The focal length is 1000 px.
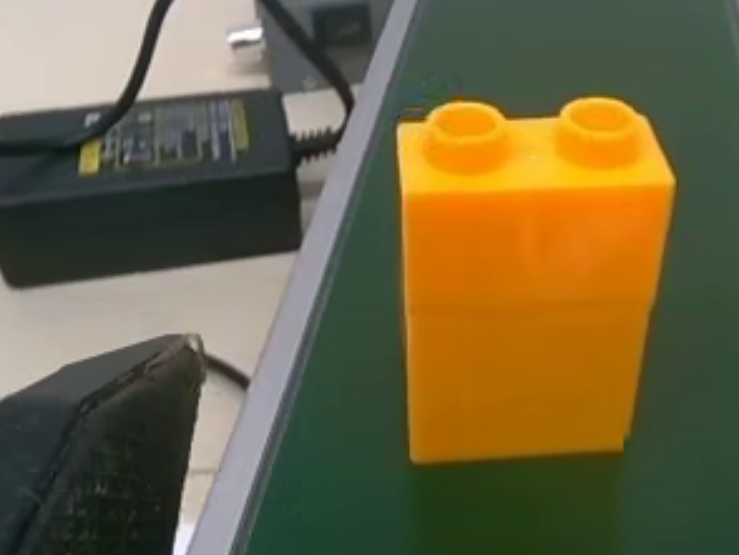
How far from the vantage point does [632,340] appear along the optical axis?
13.2cm

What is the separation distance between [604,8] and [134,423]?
0.215 meters

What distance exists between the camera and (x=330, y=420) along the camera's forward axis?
0.156 m

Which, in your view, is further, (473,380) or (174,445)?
(473,380)

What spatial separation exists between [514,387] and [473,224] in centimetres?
2.9

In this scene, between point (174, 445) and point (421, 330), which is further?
point (421, 330)

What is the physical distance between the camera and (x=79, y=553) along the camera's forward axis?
72 millimetres

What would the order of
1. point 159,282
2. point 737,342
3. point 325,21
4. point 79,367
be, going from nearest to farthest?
point 79,367 → point 737,342 → point 159,282 → point 325,21

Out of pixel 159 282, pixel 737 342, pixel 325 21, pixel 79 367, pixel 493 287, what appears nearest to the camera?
pixel 79 367

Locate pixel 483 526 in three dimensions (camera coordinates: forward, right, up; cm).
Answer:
(13.9, 1.6, -3.5)

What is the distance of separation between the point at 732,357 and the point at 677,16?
0.434 ft

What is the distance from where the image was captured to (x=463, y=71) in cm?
24.3

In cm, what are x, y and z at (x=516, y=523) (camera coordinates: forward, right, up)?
(13.8, 2.1, -3.5)

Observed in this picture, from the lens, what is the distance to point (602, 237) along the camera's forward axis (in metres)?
0.122

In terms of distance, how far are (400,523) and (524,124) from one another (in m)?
0.058

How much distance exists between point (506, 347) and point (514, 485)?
0.023 meters

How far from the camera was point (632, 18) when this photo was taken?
0.848ft

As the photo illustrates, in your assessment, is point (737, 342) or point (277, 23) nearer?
point (737, 342)

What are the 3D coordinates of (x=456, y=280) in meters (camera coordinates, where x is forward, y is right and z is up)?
(0.128, 0.011, 0.000)

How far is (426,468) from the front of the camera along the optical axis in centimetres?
14.8

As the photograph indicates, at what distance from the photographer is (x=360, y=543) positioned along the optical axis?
5.46 inches

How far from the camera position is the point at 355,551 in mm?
138
